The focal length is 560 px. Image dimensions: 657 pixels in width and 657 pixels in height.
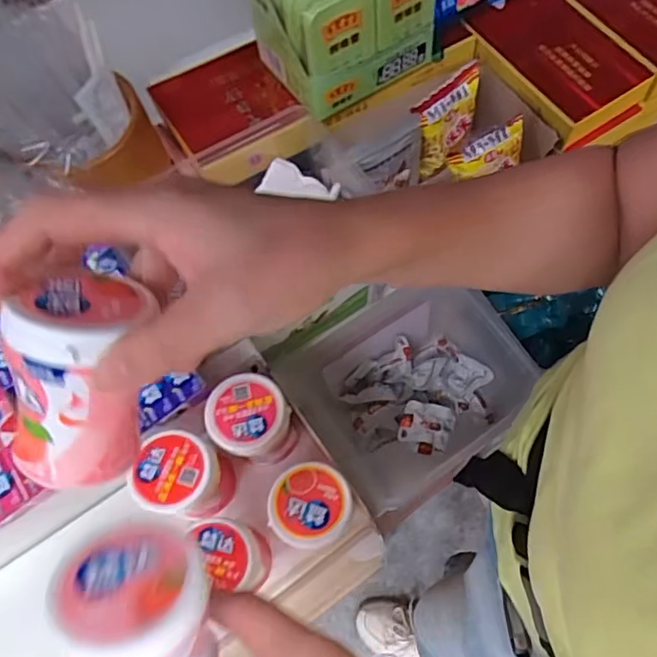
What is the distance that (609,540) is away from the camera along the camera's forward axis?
0.204 m

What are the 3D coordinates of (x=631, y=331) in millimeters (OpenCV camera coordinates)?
(133, 1, 230)

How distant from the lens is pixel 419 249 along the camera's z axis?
0.256m

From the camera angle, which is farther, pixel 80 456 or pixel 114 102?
pixel 114 102

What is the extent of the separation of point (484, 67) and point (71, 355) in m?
0.476

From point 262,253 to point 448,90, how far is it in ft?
1.266

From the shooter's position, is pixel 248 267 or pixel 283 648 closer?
pixel 248 267

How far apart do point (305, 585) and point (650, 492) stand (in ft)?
0.945

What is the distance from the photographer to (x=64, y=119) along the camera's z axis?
45.7 centimetres

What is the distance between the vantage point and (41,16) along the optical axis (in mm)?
440

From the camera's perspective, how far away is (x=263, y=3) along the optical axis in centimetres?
46.2

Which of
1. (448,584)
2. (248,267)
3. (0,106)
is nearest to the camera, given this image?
(248,267)

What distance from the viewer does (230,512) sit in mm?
442

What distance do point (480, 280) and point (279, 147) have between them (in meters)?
0.260

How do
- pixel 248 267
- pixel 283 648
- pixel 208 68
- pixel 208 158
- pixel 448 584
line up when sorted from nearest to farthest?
pixel 248 267 → pixel 283 648 → pixel 208 158 → pixel 208 68 → pixel 448 584

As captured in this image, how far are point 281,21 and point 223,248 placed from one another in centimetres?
31.8

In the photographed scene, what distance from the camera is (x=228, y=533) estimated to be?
359 mm

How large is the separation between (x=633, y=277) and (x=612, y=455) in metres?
0.085

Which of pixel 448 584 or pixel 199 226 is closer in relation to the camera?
pixel 199 226

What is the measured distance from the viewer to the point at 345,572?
422 millimetres

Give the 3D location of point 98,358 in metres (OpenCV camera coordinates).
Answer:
(-0.085, 0.012, 0.223)

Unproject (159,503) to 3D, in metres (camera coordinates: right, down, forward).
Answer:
(-0.105, 0.113, 0.369)

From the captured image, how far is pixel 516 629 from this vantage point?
1.266 ft
